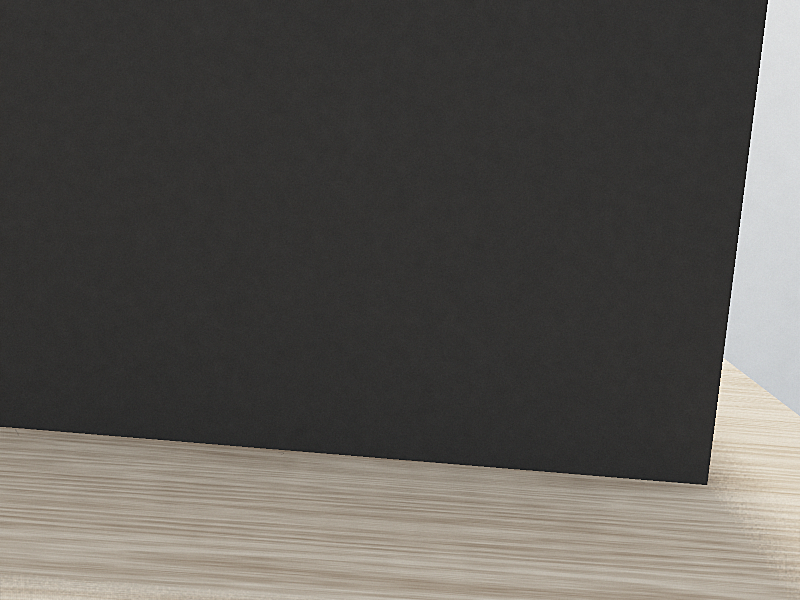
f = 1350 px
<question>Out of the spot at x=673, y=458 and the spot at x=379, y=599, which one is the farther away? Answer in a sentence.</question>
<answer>The spot at x=673, y=458 is the farther one.</answer>
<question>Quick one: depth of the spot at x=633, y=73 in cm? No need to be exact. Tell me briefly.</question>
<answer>Looks like 42 centimetres.</answer>
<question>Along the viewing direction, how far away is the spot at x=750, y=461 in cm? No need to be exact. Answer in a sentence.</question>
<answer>The camera is 47 centimetres from the spot at x=750, y=461.</answer>
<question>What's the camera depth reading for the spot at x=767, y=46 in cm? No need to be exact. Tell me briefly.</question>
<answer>Estimated at 270 centimetres.</answer>
